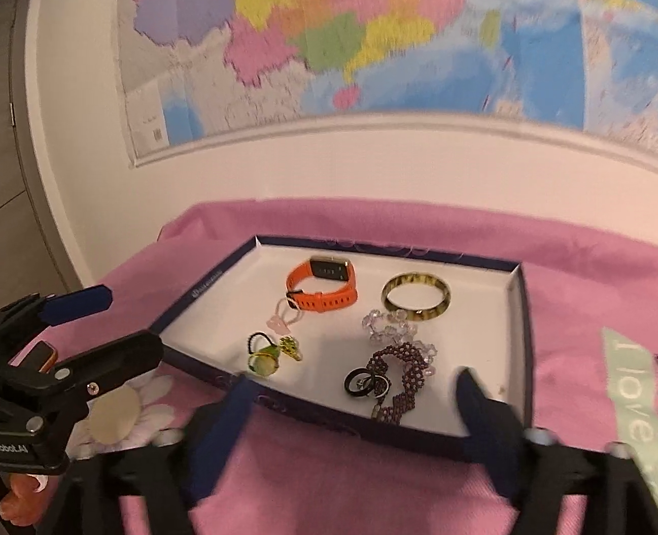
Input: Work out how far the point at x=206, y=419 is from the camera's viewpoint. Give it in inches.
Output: approximately 3.0 inches
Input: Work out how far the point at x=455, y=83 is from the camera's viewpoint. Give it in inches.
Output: approximately 10.9 inches
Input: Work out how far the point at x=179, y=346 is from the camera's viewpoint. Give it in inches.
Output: approximately 10.2 inches
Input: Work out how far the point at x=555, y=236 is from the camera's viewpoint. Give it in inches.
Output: approximately 11.2 inches
